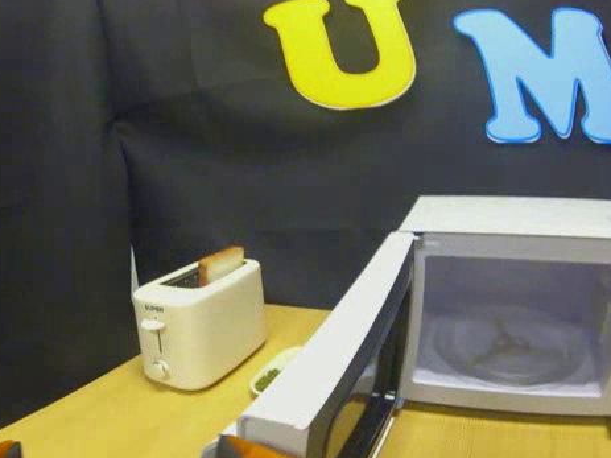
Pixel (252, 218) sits 96.2cm from the camera.
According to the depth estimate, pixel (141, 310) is 53.9cm from the camera.
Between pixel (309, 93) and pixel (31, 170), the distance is 62.3cm.
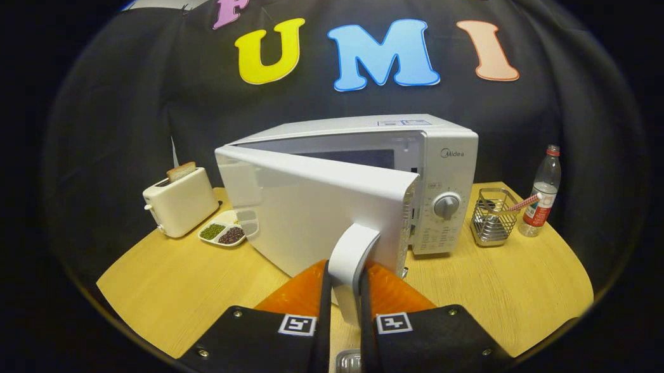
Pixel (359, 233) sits 12.6cm from the camera.
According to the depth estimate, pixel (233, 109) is 71.5cm from the camera.
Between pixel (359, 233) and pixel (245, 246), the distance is 38.3cm.
